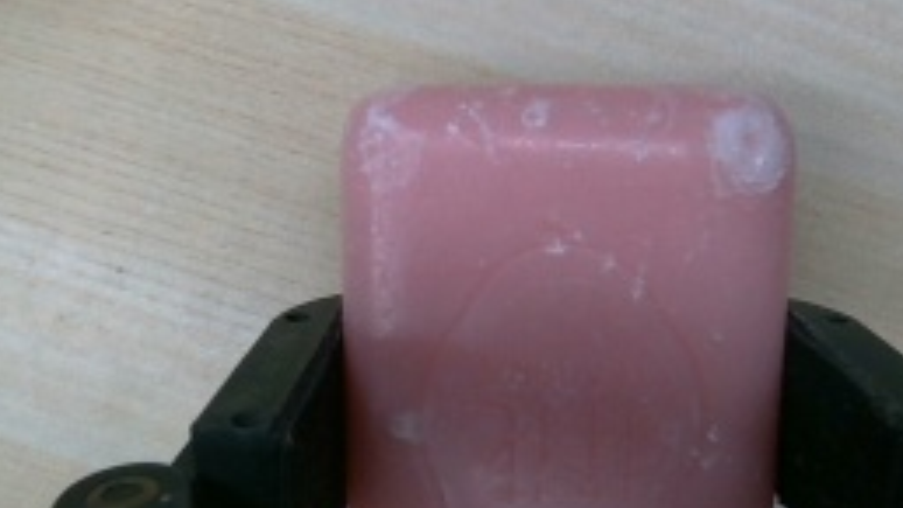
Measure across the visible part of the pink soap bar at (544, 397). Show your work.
Real size: about 4.6 cm
Edges: (351, 397), (778, 397)
Apparent size = 778 - 351 = 427 px
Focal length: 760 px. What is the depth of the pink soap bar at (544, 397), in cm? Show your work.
Distance = focal length * real size / apparent size = 760 * 4.6 / 427 = 8.2 cm
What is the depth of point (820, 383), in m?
0.080
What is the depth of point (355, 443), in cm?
8.5
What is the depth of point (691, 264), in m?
0.077
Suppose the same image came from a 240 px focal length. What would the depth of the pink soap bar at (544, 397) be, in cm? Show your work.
Distance = focal length * real size / apparent size = 240 * 4.6 / 427 = 2.6 cm
